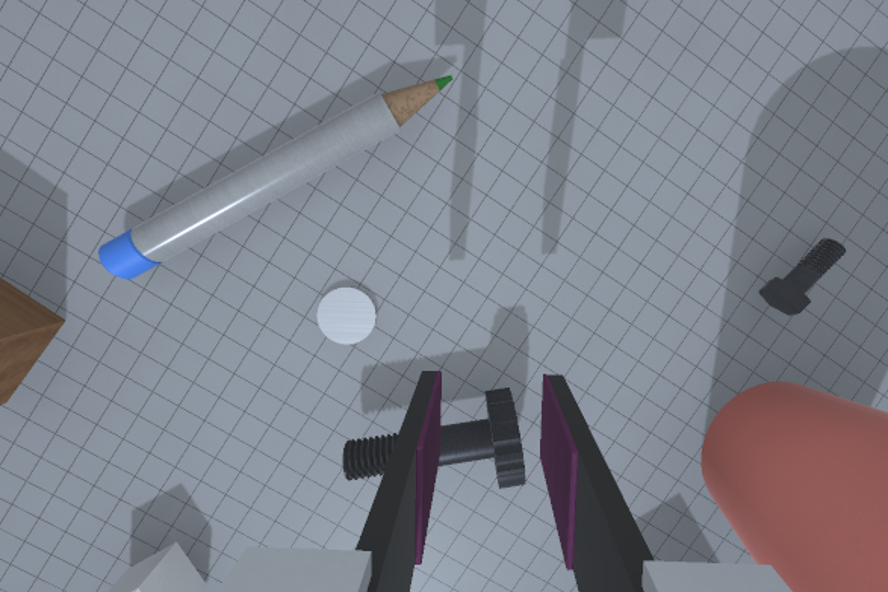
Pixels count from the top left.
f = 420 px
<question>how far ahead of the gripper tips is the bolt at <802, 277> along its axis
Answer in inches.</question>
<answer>1.5</answer>
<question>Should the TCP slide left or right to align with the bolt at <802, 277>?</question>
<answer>right</answer>
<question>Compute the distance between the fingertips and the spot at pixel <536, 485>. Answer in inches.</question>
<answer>2.6</answer>
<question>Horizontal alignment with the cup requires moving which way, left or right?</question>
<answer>right</answer>
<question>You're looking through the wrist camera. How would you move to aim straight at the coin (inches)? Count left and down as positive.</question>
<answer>[+1.9, -0.7]</answer>
